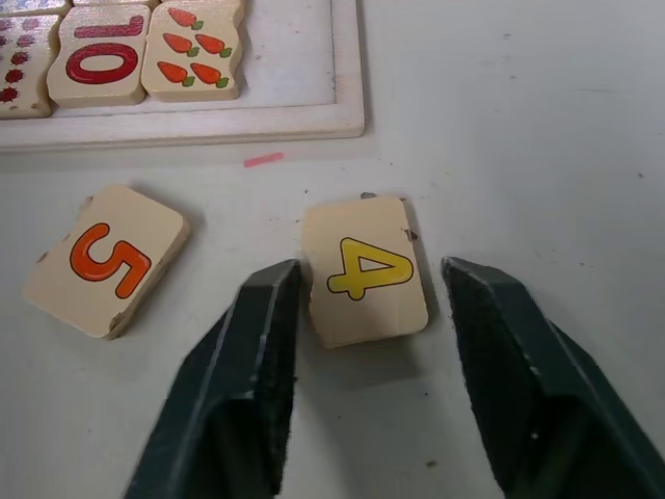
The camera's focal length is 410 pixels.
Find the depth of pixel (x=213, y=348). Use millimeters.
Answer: roughly 65 mm
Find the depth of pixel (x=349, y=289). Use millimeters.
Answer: roughly 98 mm
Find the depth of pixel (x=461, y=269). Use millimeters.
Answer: roughly 89 mm
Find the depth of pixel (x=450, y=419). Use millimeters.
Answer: roughly 90 mm
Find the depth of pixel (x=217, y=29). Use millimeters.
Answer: roughly 124 mm
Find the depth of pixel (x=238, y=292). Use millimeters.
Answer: roughly 78 mm
